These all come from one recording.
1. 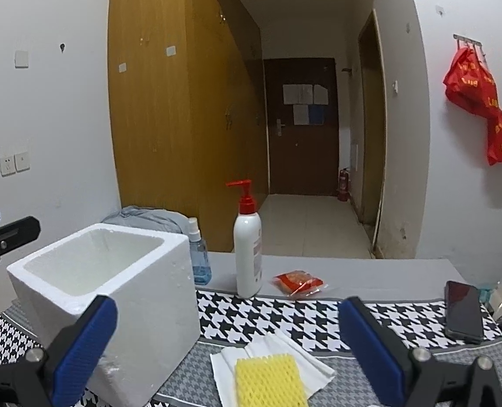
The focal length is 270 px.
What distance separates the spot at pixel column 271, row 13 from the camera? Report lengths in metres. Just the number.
2.90
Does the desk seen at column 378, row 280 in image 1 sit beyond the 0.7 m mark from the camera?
No.
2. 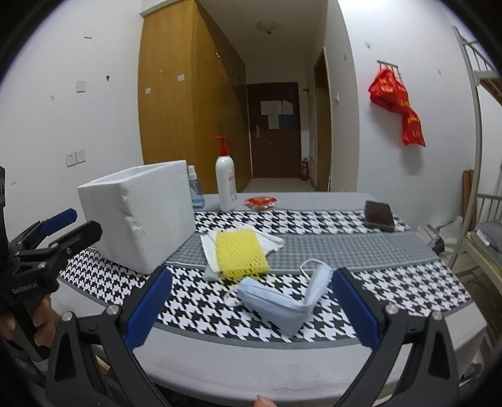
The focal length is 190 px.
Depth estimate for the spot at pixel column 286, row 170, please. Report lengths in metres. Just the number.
3.95
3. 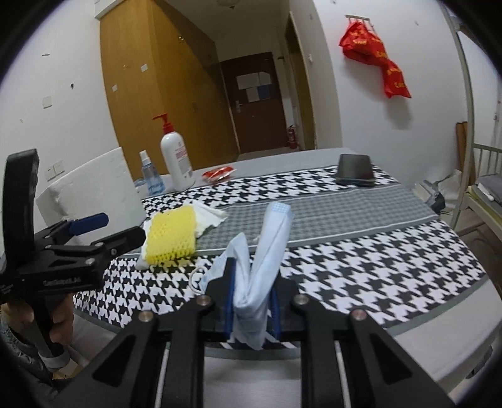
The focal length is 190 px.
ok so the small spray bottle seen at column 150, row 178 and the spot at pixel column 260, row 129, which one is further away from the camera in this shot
spot at pixel column 260, row 129
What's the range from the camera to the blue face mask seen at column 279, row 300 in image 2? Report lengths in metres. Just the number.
0.18
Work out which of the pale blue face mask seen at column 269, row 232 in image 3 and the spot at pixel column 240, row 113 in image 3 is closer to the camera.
pale blue face mask seen at column 269, row 232 in image 3
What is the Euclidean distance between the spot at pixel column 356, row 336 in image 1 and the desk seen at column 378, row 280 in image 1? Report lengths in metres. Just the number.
0.45
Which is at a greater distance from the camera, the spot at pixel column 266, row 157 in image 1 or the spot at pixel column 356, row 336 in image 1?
spot at pixel column 266, row 157 in image 1
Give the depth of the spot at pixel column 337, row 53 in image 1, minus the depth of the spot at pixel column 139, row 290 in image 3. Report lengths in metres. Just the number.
3.09
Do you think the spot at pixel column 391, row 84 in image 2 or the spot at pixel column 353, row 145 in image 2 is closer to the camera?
spot at pixel column 391, row 84 in image 2
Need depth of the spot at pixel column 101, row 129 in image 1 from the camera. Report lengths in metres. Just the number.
1.46
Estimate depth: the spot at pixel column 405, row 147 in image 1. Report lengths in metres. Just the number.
1.44
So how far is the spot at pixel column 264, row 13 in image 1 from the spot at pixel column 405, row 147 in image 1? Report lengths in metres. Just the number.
2.68
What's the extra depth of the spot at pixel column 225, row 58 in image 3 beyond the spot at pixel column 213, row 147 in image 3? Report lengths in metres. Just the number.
0.48
